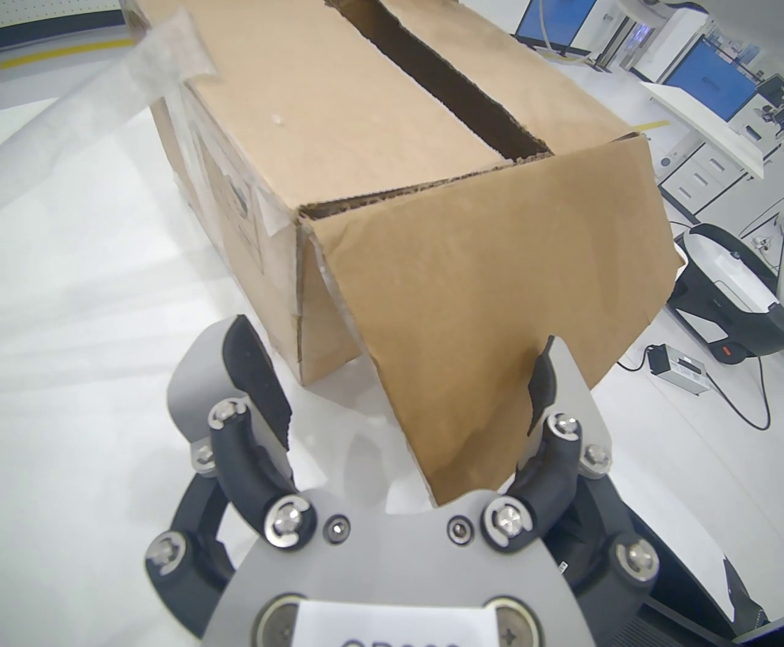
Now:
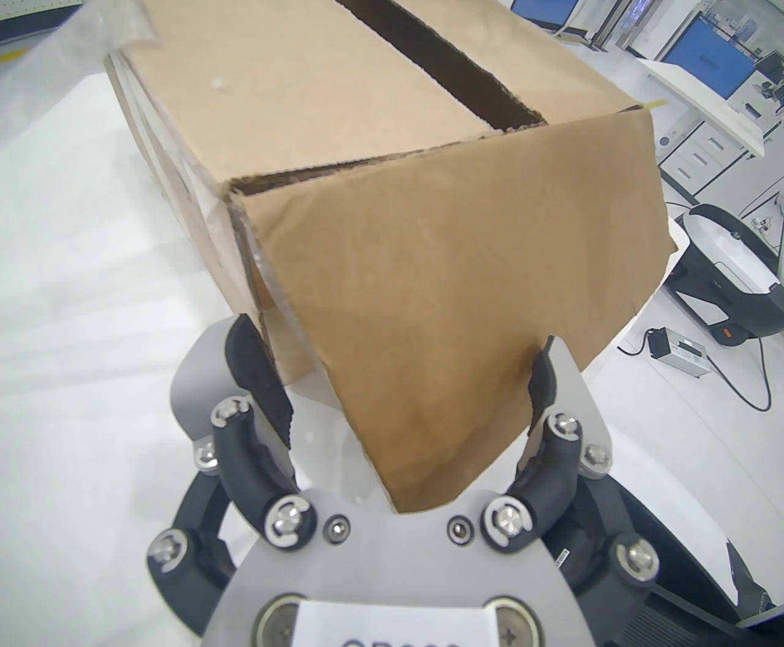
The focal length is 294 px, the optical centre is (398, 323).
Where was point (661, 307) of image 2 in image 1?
[661, 324]
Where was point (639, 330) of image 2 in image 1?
[639, 346]
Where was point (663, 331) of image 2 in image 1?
[662, 347]
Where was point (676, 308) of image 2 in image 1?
[676, 325]
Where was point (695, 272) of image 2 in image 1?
[695, 290]
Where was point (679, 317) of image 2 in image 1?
[679, 334]
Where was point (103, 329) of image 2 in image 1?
[131, 329]
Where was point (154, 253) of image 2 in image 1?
[179, 260]
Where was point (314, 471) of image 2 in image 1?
[326, 470]
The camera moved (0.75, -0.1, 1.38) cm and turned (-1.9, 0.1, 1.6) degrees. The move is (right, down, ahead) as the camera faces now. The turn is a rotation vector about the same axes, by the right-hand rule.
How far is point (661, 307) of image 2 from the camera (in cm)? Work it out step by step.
In image 1: (661, 324)
Lens distortion: too large to triangulate
Depth ≈ 138.4 cm
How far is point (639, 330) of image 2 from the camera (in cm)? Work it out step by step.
In image 1: (639, 346)
Lens distortion: too large to triangulate
Depth ≈ 124.9 cm
